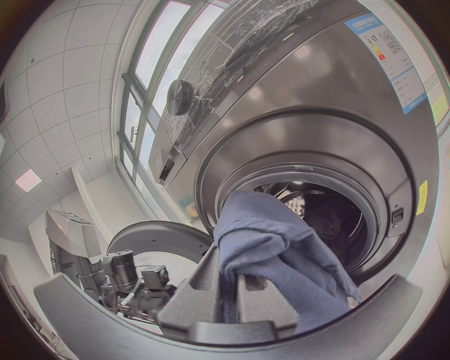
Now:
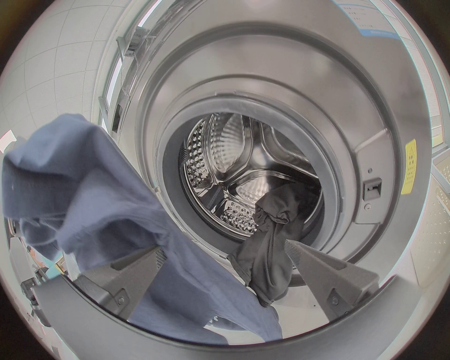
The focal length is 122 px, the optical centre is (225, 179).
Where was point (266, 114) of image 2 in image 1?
[335, 184]
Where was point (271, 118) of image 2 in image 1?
[338, 187]
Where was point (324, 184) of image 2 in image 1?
[367, 219]
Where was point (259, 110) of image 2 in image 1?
[329, 181]
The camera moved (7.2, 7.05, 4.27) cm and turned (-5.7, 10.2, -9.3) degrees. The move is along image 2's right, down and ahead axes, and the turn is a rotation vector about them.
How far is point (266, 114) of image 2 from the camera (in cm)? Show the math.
In image 1: (335, 184)
Lens distortion: too large to triangulate
Depth by eye ≈ 9.6 cm
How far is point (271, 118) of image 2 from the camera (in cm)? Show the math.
In image 1: (338, 187)
Lens distortion: too large to triangulate
Depth by eye ≈ 9.6 cm
